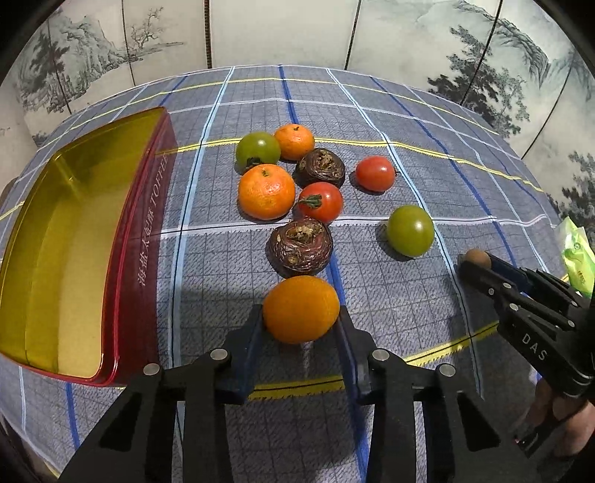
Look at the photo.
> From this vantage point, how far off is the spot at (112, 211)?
about 152 mm
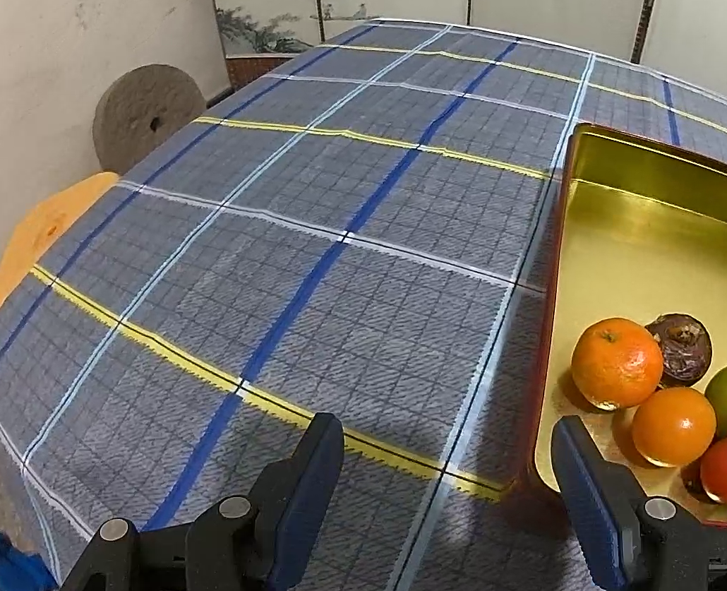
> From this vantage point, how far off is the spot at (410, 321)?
about 213 mm
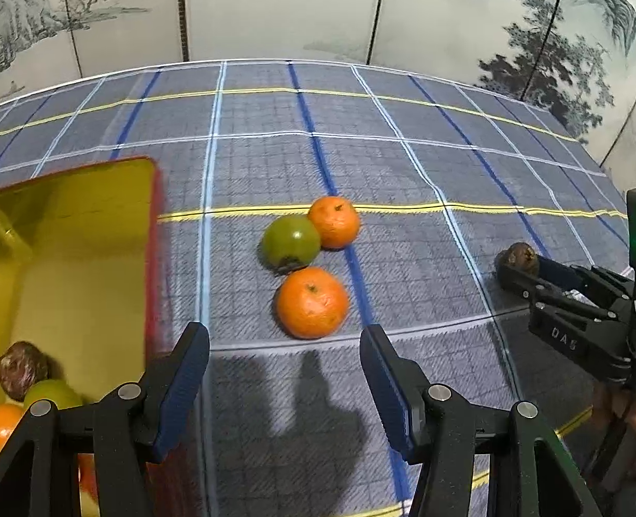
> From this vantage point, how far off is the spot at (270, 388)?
about 166 mm
